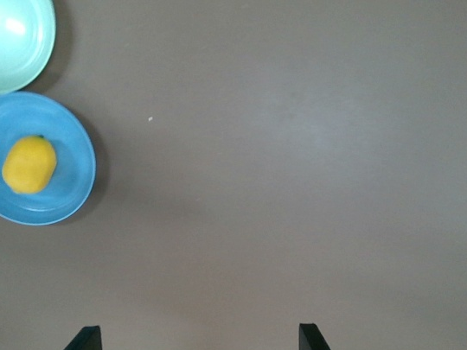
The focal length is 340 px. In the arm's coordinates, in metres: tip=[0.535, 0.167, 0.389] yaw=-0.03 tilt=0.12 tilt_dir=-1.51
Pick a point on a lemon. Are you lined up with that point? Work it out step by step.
Lemon: pixel (29, 165)
Where the gripper would land: (211, 190)
Error right in the picture ≈ -0.252 m
Error up in the picture ≈ 0.049 m
Picture right, in the arm's axes = (cos(yaw), sin(yaw)) = (cos(-0.03), sin(-0.03)) = (1.000, -0.030)
Picture up, in the arm's axes = (-sin(yaw), cos(yaw)) = (0.030, 1.000)
Move = error right × picture right + error up × picture up = -0.252 × (1.000, -0.030) + 0.049 × (0.030, 1.000) = (-0.251, 0.057) m
Goal = tip + move = (0.535, 0.167) + (-0.251, 0.057) = (0.284, 0.224) m
Length of the move = √((-0.251)² + 0.057²) = 0.257 m
Lined up (within 0.02 m)? 0.257 ≥ 0.02, so no
